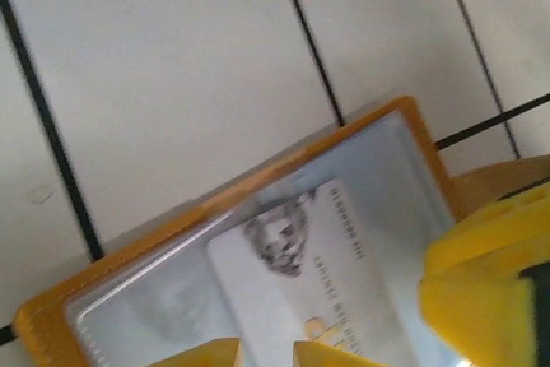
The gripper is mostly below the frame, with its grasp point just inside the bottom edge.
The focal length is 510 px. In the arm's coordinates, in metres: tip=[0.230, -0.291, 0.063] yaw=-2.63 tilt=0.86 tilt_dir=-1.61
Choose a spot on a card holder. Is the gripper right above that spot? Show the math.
Card holder: at (108, 306)
Going straight down, the gripper lands at: (171, 346)
Offset right in the picture: about -0.017 m
Offset up in the picture: about 0.011 m
Picture right, in the arm's axes = (cos(yaw), sin(yaw)) = (cos(-2.63), sin(-2.63)) = (-0.872, -0.490)
Picture up, in the arm's axes = (-sin(yaw), cos(yaw)) = (0.490, -0.872)
Move = offset right * picture right + offset up * picture up = -0.017 * (-0.872, -0.490) + 0.011 * (0.490, -0.872) = (0.020, -0.001) m
Goal = tip + move = (0.230, -0.291) + (0.020, -0.001) = (0.250, -0.292) m
Distance to move = sqrt(0.020^2 + (-0.001)^2) = 0.02002 m
Lined up (within 0.02 m)? 0.02002 >= 0.02, so no
